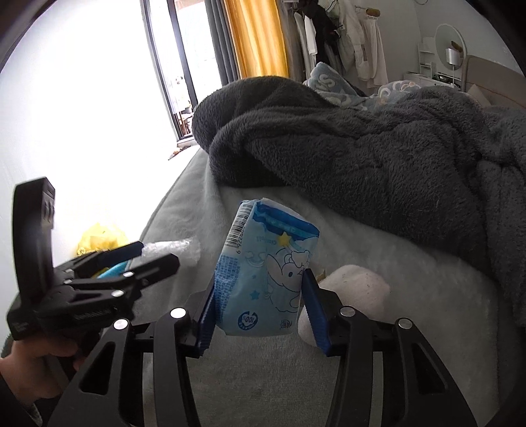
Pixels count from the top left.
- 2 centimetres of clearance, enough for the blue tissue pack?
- no
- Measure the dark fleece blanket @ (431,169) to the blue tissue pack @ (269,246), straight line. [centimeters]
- 21.6 centimetres
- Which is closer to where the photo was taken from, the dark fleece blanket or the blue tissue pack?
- the blue tissue pack
